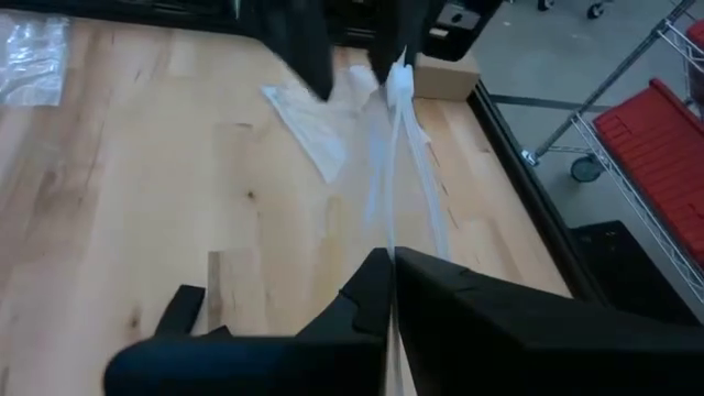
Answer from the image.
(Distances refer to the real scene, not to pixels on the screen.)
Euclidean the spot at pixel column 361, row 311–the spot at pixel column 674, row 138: 137.9 cm
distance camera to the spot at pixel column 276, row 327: 28.3 cm
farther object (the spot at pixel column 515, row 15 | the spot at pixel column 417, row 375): the spot at pixel column 515, row 15
